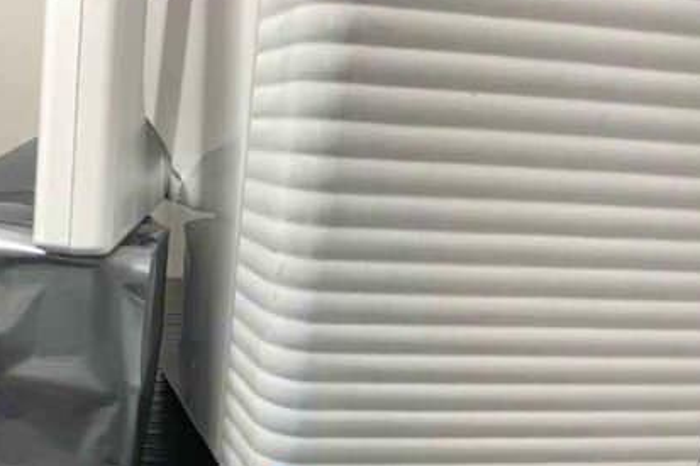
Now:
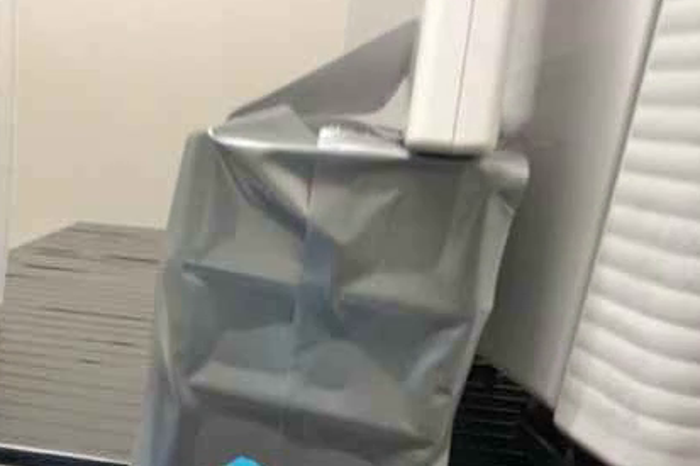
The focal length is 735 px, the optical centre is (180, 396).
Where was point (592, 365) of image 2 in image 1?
[232, 433]
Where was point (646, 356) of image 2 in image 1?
[256, 429]
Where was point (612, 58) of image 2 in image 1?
[232, 161]
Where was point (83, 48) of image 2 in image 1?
out of view
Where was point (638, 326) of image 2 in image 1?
[250, 402]
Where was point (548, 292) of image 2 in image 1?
[213, 362]
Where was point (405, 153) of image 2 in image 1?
[42, 250]
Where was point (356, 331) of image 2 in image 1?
[25, 410]
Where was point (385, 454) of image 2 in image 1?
out of view
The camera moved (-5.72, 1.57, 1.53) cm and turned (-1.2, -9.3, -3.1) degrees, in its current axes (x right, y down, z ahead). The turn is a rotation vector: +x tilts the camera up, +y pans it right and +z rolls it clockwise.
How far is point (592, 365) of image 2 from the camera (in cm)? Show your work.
Match in image 1: (232, 433)
Lens distortion: too large to triangulate
Depth by eye ≈ 19.3 cm
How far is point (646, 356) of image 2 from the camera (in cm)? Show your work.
Match in image 1: (256, 429)
Lens distortion: too large to triangulate
Depth by eye ≈ 17.4 cm
